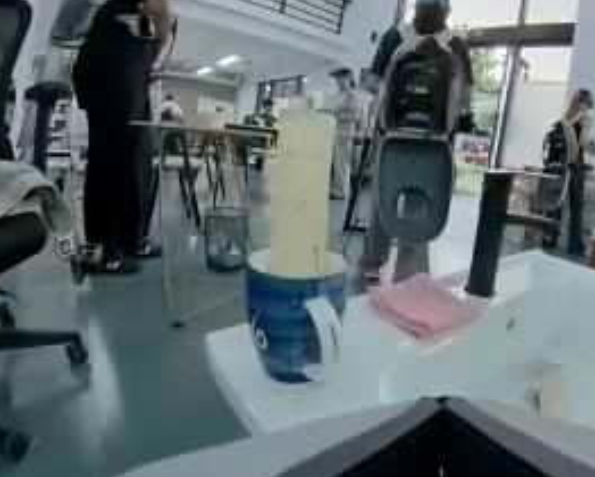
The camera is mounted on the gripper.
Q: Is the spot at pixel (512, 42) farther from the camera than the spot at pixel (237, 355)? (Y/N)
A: Y
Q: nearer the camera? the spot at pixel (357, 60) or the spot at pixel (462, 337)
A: the spot at pixel (462, 337)
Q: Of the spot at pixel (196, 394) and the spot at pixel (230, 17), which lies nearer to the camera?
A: the spot at pixel (196, 394)
